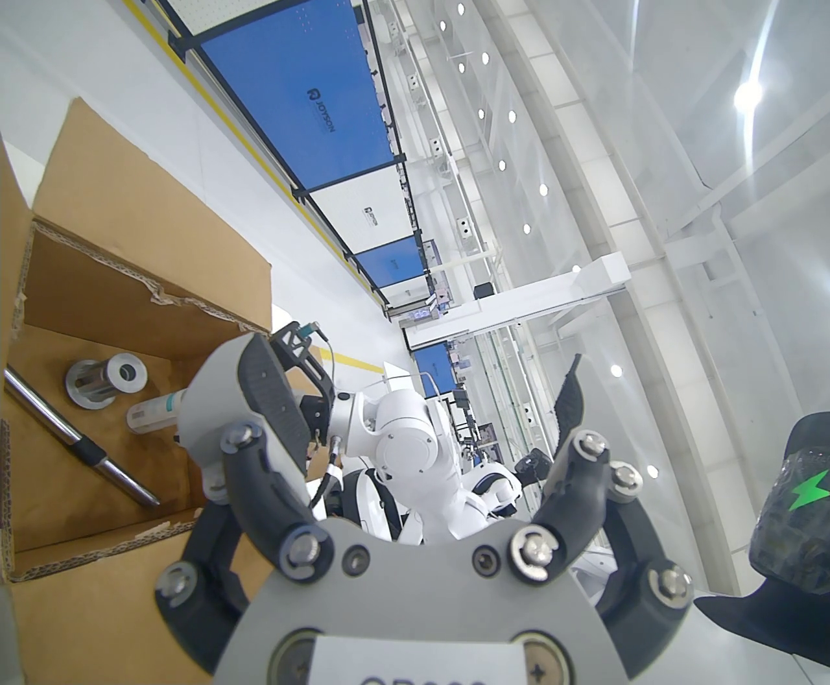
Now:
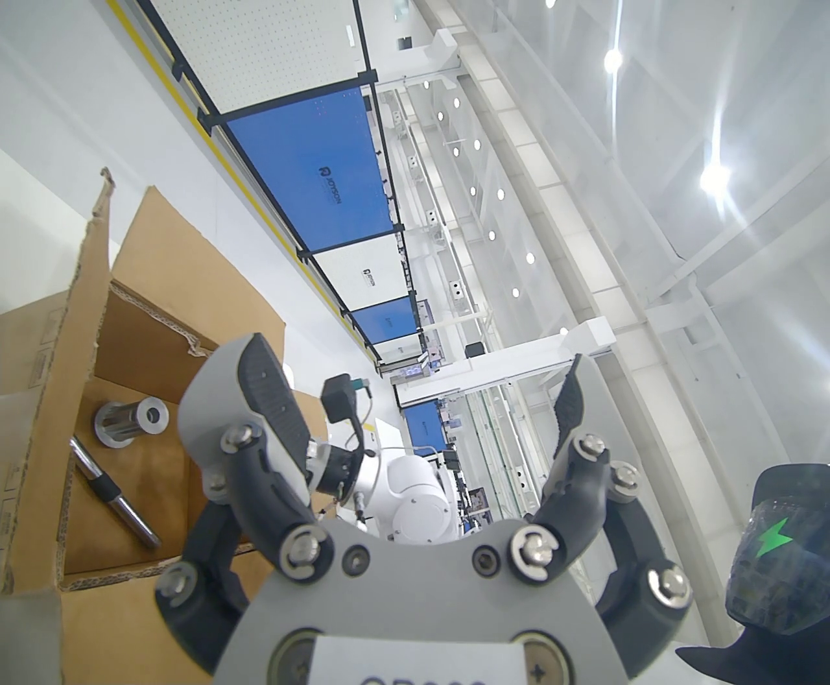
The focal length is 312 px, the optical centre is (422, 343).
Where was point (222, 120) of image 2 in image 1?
[196, 43]
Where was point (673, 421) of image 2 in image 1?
[684, 359]
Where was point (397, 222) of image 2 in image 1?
[398, 153]
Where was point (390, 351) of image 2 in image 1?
[398, 295]
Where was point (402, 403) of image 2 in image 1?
[411, 346]
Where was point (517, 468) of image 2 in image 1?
[525, 404]
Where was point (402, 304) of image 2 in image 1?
[407, 245]
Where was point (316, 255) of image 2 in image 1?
[313, 194]
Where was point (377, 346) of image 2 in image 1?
[384, 290]
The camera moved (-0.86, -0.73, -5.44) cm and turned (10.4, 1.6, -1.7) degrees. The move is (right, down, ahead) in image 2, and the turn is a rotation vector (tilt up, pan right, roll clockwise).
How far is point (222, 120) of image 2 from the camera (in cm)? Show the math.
In image 1: (196, 43)
Lens distortion: too large to triangulate
Depth by eye ≈ 194.0 cm
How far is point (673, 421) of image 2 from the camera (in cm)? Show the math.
In image 1: (684, 359)
Lens distortion: too large to triangulate
Depth by eye ≈ 459.1 cm
